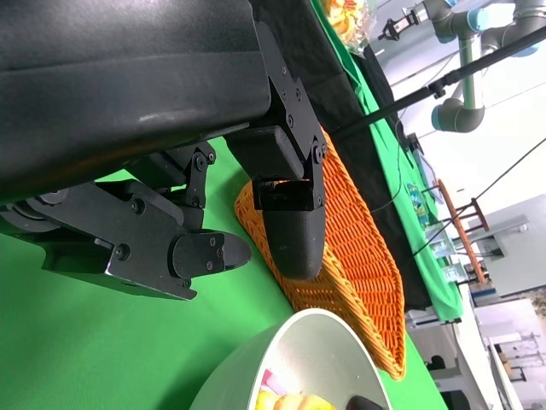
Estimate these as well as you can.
[request] Estimate how far from the lens pixel x=357, y=325 is. Use inches.
[reply] Roughly 13.0 inches
[request] which is deeper pixel x=351, y=173 or pixel x=281, y=354
[reply] Pixel x=351, y=173
[request] Of pixel x=319, y=344 and pixel x=129, y=255, which lies nearer to the camera?
[reply] Pixel x=129, y=255
[request] Tell me how far into the scene pixel x=409, y=325 sits, measured from the camera. Use inches.
[reply] Roughly 39.5 inches
[request] Estimate the true distance between pixel x=357, y=325 and pixel x=319, y=344. Use inches.
[reply] Roughly 2.1 inches
[request] Could you estimate how far pixel x=361, y=74 is from the camera? Use inches.
[reply] Roughly 35.8 inches
